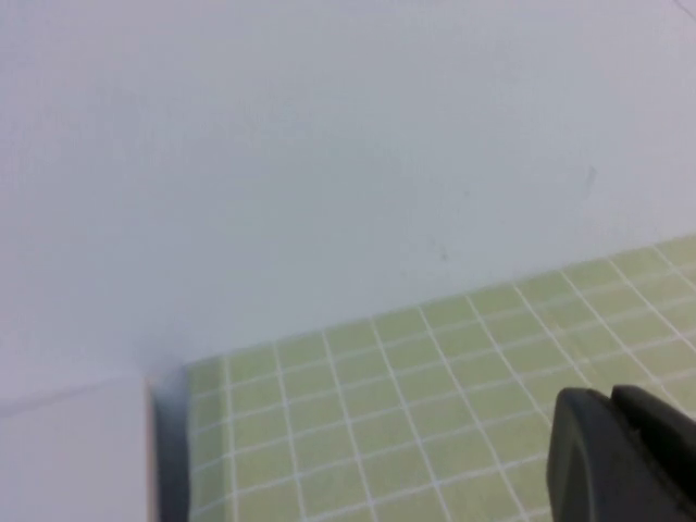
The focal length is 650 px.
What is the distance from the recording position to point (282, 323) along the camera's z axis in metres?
0.655

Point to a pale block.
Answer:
(71, 458)

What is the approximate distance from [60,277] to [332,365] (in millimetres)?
252

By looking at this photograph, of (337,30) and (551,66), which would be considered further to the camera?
(551,66)

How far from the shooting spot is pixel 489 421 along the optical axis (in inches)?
20.80

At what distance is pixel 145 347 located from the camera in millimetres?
630

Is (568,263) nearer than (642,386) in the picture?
No

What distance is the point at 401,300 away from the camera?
67.3 cm

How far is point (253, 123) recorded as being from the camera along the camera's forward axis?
52.3 cm

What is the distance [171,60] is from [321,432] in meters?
0.315

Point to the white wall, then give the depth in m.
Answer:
(326, 143), 0.549 m

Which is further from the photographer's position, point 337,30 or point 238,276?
point 238,276

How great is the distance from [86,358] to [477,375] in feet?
1.187

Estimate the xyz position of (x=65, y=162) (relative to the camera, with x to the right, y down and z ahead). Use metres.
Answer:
(-0.213, -0.082, 0.508)

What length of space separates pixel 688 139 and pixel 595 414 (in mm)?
631

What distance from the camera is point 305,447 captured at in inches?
21.22

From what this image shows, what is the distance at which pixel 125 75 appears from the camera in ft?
1.572

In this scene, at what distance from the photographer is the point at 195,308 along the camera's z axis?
0.618 meters

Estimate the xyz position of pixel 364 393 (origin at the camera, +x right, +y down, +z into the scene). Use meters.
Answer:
(0.019, 0.109, 0.580)
